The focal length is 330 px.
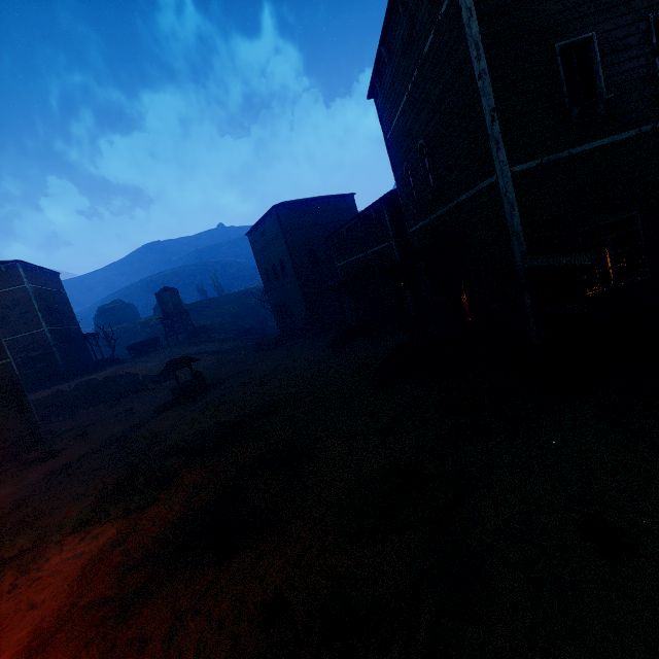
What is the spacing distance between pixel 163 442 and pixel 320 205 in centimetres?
2294

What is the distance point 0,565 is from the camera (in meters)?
7.48

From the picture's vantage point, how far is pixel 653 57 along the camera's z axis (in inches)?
274

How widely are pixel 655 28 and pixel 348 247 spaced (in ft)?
52.0

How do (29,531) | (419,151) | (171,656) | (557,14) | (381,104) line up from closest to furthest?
(171,656), (557,14), (29,531), (419,151), (381,104)

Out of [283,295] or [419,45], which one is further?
[283,295]

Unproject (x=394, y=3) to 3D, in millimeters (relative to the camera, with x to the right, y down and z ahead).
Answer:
(1936, -9651, 9758)

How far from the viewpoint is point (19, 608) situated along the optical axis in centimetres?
592

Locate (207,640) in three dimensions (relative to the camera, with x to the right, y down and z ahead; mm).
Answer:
(-1571, 4010, 4242)

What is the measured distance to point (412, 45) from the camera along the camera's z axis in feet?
31.2

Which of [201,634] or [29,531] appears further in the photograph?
[29,531]

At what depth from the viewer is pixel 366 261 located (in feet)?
66.4

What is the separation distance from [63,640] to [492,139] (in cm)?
1178

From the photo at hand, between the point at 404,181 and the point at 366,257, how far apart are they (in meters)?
6.67

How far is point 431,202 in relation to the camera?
1152 centimetres

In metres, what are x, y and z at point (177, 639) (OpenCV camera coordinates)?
(-2.02, 4.13, 4.39)

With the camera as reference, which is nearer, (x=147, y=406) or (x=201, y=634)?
(x=201, y=634)

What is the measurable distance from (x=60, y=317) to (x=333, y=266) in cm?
2742

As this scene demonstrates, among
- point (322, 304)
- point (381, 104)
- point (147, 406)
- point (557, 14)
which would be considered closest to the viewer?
point (557, 14)

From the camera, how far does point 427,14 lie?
8.25m

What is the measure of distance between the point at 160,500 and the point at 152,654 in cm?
434

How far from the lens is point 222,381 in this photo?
68.0 feet

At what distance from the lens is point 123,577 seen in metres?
5.88
